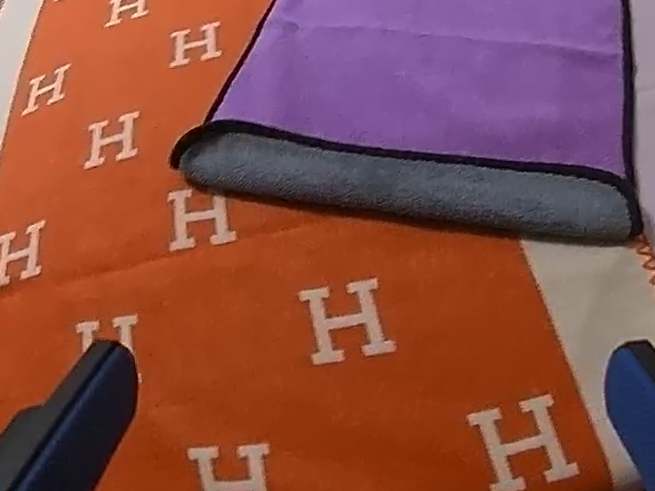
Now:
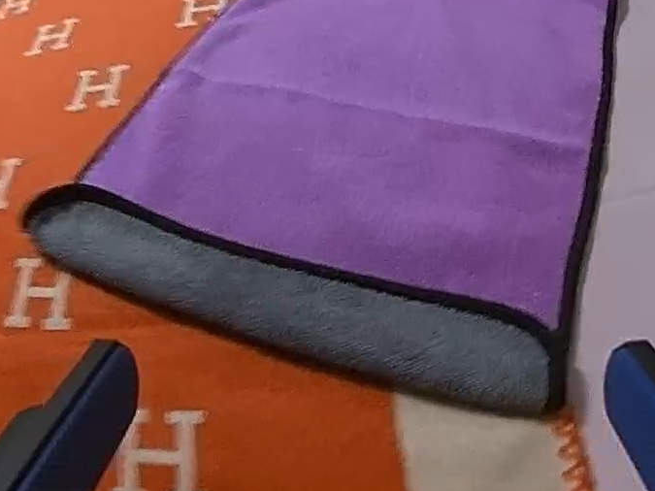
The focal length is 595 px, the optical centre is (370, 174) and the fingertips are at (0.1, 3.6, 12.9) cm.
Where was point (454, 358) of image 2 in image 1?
[560, 207]
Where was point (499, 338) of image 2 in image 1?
[588, 189]
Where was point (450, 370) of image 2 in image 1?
[559, 215]
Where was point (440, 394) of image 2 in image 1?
[554, 234]
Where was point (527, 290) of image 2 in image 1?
[600, 156]
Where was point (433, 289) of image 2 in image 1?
[533, 162]
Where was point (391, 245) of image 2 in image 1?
[494, 135]
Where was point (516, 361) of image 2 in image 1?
[604, 203]
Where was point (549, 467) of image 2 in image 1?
[640, 277]
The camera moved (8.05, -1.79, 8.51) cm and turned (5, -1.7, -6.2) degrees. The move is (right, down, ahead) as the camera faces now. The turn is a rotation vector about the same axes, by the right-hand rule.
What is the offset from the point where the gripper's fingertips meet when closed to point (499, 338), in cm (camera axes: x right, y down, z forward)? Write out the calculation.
Match in image 1: (588, 189)
Lens distortion: too large to triangulate
Estimated depth ≈ 24.5 cm
Right of the camera ≈ 5.5 cm
Down from the camera ≈ 7.0 cm
From the fingertips = (right, down, depth) - fingertips = (5.5, 7.0, 24.5) - (0.1, 3.6, 12.9) = (5.4, 3.4, 11.6) cm
Would the fingertips close on that exact spot? no
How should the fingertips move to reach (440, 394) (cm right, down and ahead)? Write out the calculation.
Match in image 1: (554, 234)
Lens distortion: small
Without the rotation = (554, 234) rotated by (-5, 1.7, 6.2) degrees = (566, 309)
Shift in x = 566 - 440 = 126 px
Pixels from centre = 566 - 370 = 196 px
Depth = (focal length · move right - pixels from centre · move ahead) / shift = (595 · 8.05 - 196 · 8.51) / 126 = (4789.75 - 1667.96) / 126 = 3121.79 / 126 = 24.8 cm
Right of the camera ≈ 3.0 cm
Down from the camera ≈ 9.7 cm
From the fingertips = (right, down, depth) - fingertips = (3.0, 9.7, 24.8) - (0.1, 3.6, 12.9) = (2.9, 6.1, 11.9) cm
Would the fingertips close on that exact spot? no
